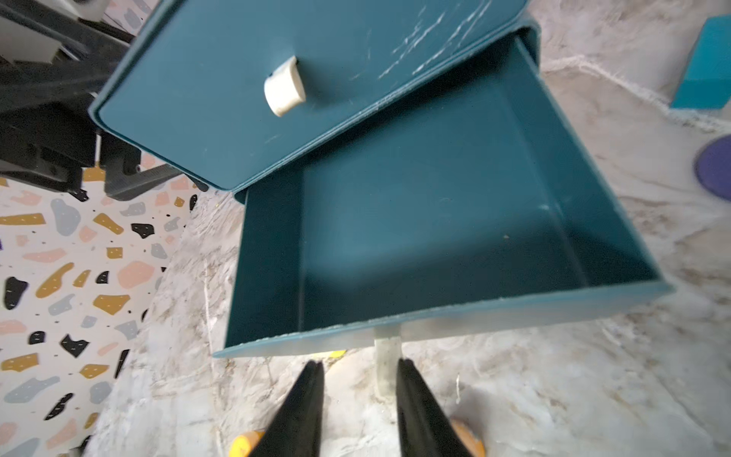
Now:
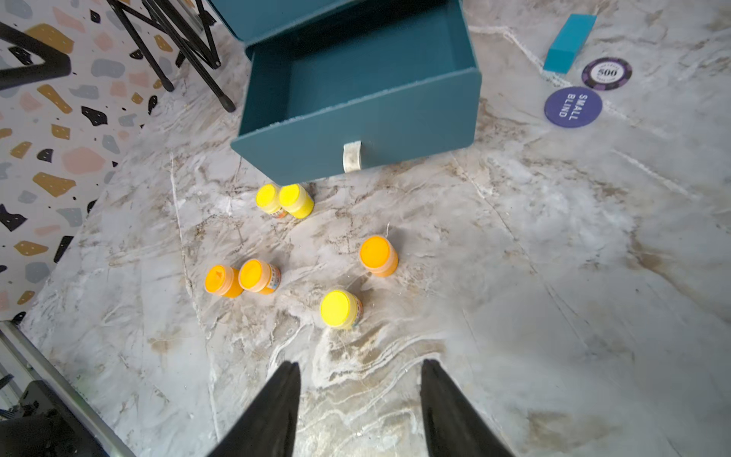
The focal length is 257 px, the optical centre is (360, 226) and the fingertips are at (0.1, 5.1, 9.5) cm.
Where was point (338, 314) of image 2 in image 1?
out of view
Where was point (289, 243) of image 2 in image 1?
[326, 394]
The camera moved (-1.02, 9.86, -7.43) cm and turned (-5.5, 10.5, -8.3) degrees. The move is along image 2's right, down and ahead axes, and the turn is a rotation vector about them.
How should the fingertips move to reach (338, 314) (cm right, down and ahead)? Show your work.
Same point in image 1: out of view, so can't triangulate
Depth ≈ 23.7 cm
Right of the camera ≈ -1.9 cm
Down from the camera ≈ 7.6 cm
Offset = (right, down, depth) - fingertips = (-1.9, 7.6, 23.7) - (0.1, 5.1, 9.5) = (-2.0, 2.5, 14.2) cm
Would closing now pinch that exact spot? no
